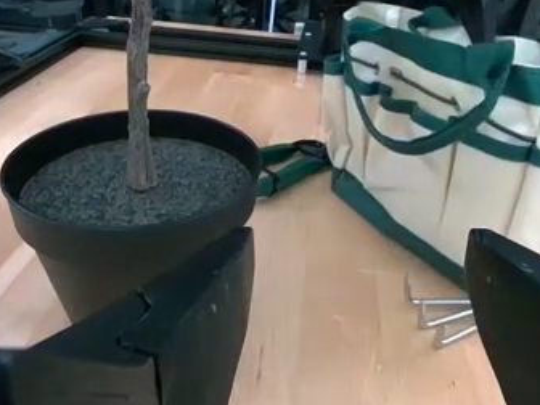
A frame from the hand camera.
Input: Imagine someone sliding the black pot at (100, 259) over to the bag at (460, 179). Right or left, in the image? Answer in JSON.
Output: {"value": "right"}
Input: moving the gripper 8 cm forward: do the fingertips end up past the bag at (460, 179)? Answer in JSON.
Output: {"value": false}
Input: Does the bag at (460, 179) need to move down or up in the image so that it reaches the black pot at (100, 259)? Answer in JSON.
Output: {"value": "down"}
